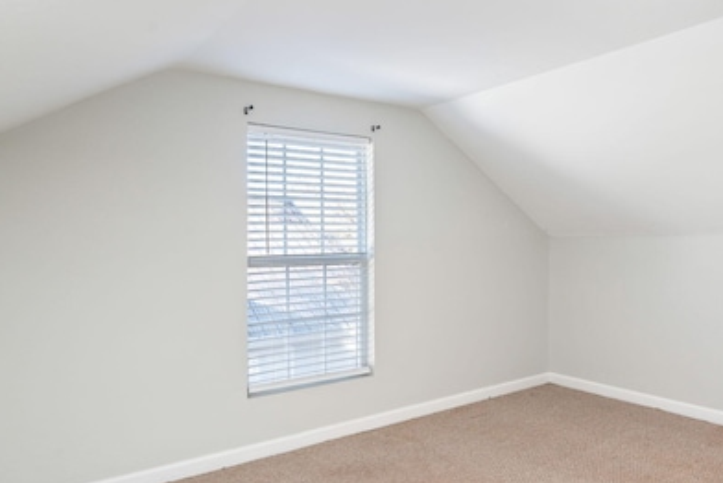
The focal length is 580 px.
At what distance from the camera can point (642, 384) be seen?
3748 mm

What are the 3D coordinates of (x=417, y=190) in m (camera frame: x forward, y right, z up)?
(3.78, 0.38, 0.33)

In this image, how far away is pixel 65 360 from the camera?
276 cm

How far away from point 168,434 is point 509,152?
254 cm

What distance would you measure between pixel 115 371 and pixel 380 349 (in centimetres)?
146

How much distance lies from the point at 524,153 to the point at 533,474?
193 cm

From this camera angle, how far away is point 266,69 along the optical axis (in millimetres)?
2976

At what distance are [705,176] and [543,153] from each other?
3.12ft

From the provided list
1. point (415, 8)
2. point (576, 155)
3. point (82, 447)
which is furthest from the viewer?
point (576, 155)

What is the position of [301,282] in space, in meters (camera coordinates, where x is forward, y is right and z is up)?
(3.42, -0.33, -0.24)

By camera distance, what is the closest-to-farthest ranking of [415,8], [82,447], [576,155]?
[415,8]
[82,447]
[576,155]

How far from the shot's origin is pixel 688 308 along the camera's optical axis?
3.47 meters

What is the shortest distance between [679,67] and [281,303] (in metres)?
2.35

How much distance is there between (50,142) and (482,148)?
2393 mm

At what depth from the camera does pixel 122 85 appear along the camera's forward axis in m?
2.91

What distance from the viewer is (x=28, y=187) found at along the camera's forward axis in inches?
107

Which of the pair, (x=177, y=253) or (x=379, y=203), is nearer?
(x=177, y=253)

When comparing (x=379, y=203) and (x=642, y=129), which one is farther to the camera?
(x=379, y=203)

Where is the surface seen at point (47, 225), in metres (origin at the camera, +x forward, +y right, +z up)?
(2.74, -1.34, 0.06)

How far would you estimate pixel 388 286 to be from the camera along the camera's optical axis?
3.65 m

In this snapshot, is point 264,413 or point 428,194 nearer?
point 264,413

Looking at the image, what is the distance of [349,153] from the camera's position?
141 inches

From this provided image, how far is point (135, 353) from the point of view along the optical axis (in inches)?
115
